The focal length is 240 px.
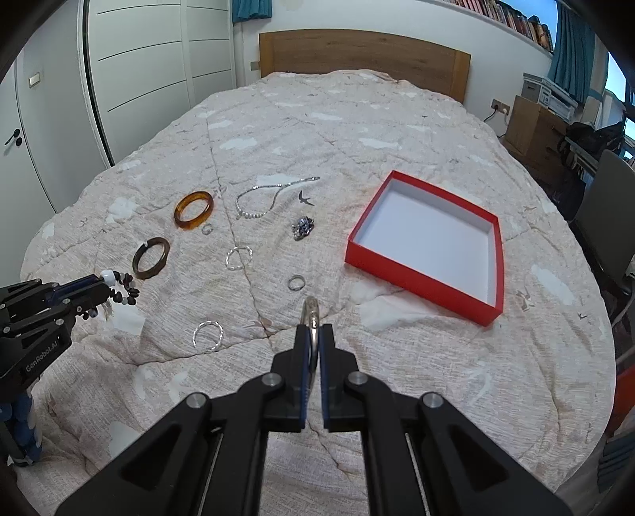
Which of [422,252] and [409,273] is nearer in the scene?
[409,273]

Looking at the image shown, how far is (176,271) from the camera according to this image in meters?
0.300

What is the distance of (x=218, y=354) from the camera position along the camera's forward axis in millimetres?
232

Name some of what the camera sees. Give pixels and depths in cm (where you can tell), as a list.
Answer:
- thin silver bangle (310, 314)
- empty red box (421, 278): 24.5 cm

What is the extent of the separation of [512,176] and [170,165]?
951mm

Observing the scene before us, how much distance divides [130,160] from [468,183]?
3.149 feet

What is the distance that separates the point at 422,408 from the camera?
0.203ft

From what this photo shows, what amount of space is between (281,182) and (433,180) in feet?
1.046

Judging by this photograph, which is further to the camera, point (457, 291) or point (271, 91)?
point (271, 91)

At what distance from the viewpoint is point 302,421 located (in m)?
0.066

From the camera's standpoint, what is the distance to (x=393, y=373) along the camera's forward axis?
8.15 inches

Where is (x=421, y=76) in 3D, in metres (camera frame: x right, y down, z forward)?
(0.757, -1.342, 1.191)

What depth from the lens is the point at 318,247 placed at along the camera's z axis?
1.041 feet

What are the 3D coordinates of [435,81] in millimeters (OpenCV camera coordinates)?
(863, -1317, 1182)

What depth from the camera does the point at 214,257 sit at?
12.36 inches

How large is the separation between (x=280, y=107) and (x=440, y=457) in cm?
104.1

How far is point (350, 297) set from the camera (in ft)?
0.875

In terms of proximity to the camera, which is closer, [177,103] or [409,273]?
[409,273]
